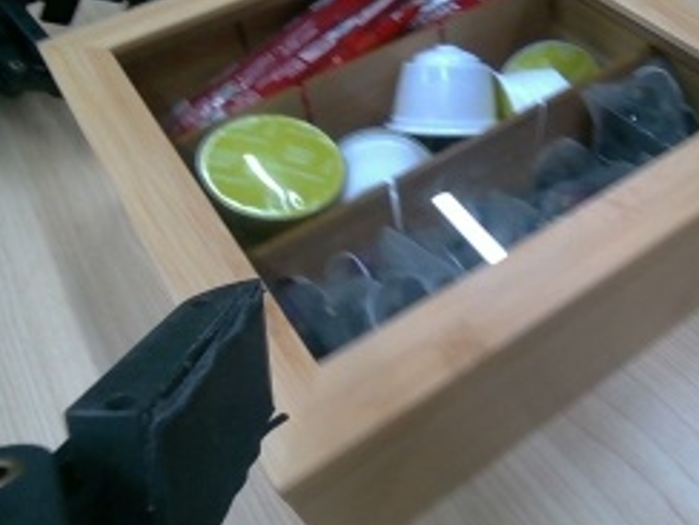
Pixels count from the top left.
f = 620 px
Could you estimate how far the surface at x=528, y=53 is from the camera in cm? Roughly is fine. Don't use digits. Twenty-eight centimetres
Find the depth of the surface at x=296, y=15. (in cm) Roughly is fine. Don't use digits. Thirty-two centimetres
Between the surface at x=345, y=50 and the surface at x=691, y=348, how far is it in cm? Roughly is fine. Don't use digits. Twenty centimetres
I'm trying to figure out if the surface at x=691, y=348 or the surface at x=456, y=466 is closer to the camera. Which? The surface at x=456, y=466
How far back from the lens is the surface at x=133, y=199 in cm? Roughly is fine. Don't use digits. Twenty-three centimetres
